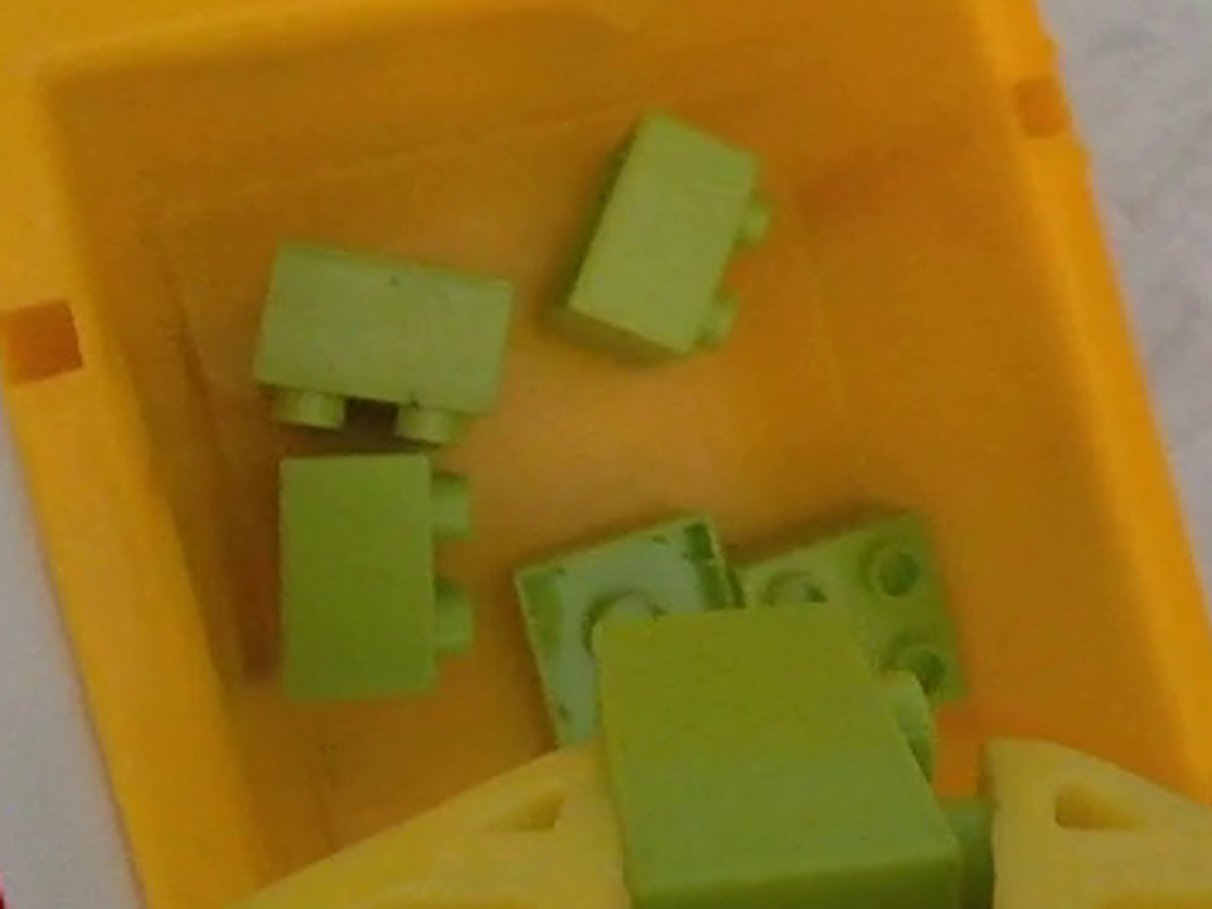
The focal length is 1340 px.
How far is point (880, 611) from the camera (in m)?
0.209
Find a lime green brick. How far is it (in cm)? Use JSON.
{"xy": [788, 832], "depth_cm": 7.3}
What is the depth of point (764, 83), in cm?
19.8
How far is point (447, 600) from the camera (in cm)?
18.3
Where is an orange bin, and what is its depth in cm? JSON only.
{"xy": [423, 93], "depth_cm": 16.9}
